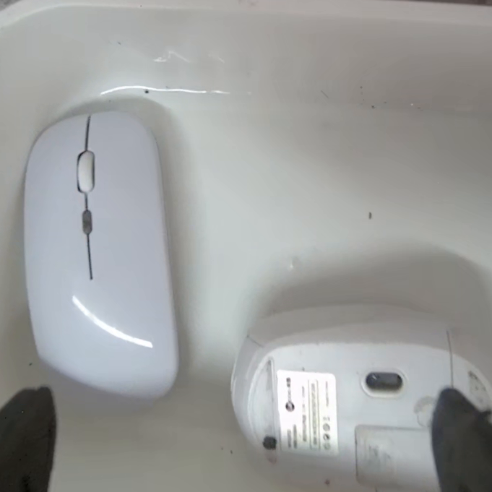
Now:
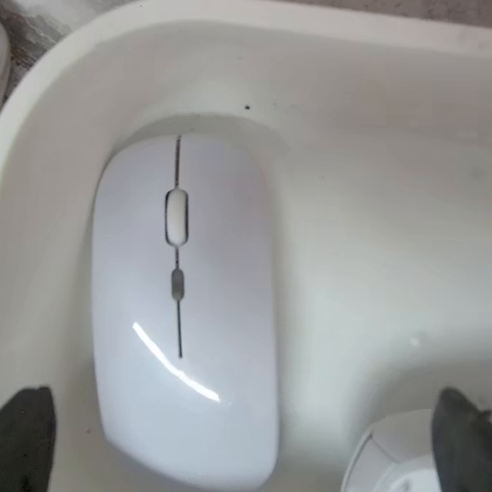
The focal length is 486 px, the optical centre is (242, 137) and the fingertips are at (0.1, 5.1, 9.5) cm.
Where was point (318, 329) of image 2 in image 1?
[211, 263]
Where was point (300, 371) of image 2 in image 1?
[196, 298]
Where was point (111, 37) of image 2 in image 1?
[8, 25]
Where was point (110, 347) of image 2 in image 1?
[39, 288]
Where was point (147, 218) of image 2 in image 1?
[63, 176]
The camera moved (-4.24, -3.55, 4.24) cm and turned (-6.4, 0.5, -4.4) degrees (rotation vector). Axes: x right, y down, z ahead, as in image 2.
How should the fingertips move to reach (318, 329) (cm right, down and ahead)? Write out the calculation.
Match in image 1: (211, 263)
Lens distortion: small
Corrected for the turn = (211, 263) rotated by (6.4, -0.5, 4.4) degrees = (200, 204)
Parallax in y = 204 - 329 = -125 px
Pixels from centre = 204 - 137 = 67 px
Depth = (focal length * move down - pixels from centre * move ahead) / parallax = (486 * (-3.55) - 67 * 4.24) / (-125) = (-1725.3 - 284.08) / (-125) = -2009.38 / (-125) = 16.1 cm
Right of the camera ~ 2.5 cm
Down from the camera ~ 6.0 cm
From the fingertips = (right, down, depth) - fingertips = (2.5, 6.0, 16.1) - (0.1, 5.1, 9.5) = (2.4, 0.9, 6.6) cm
Would closing now pinch that exact spot? no
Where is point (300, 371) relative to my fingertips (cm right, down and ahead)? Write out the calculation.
Match in image 1: (196, 298)
Lens distortion: small
Corrected for the turn = (196, 298) rotated by (6.4, -0.5, 4.4) degrees = (183, 236)
Parallax in y = 236 - 371 = -135 px
Pixels from centre = 236 - 137 = 99 px
Depth = (focal length * move down - pixels from centre * move ahead) / parallax = (486 * (-3.55) - 99 * 4.24) / (-135) = (-1725.3 - 419.76) / (-135) = -2145.06 / (-135) = 15.9 cm
Right of the camera ~ 1.9 cm
Down from the camera ~ 7.2 cm
From the fingertips = (right, down, depth) - fingertips = (1.9, 7.2, 15.9) - (0.1, 5.1, 9.5) = (1.8, 2.1, 6.4) cm
Would closing now pinch that exact spot? no
